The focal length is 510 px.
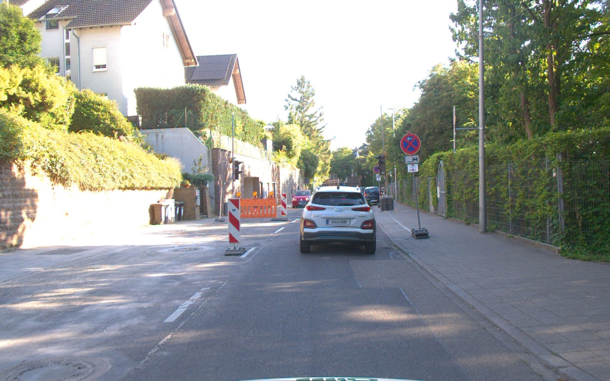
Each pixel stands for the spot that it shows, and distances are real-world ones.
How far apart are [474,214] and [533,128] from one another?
171 inches

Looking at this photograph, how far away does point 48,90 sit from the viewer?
2153 centimetres

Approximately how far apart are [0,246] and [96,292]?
673cm

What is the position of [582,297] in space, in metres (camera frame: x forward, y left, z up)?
(6.60, -3.50, -1.35)

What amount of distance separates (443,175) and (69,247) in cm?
1496

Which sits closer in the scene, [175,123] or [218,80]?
[175,123]

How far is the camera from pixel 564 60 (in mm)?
15326

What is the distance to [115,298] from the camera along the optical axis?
7.39 meters

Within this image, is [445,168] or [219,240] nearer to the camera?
[219,240]

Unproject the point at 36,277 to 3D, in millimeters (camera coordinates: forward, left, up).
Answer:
(9375, 4994, -1566)

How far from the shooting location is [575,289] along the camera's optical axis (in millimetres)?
7132

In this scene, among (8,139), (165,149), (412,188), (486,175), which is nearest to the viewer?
(8,139)

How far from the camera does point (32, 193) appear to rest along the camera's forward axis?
14.2 metres

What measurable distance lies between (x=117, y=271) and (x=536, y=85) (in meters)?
11.6

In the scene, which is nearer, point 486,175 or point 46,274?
point 46,274

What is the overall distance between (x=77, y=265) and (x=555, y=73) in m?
13.0

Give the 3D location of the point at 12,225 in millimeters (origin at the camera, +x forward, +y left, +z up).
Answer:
(13242, 7681, -946)

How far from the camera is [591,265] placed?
359 inches

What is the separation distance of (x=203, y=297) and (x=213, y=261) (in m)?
3.68

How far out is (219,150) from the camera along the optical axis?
30.6 metres

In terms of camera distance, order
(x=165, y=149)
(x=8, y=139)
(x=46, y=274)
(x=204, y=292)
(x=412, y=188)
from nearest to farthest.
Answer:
(x=204, y=292) < (x=46, y=274) < (x=8, y=139) < (x=165, y=149) < (x=412, y=188)

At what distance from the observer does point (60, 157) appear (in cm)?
1544

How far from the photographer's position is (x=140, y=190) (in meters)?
22.0
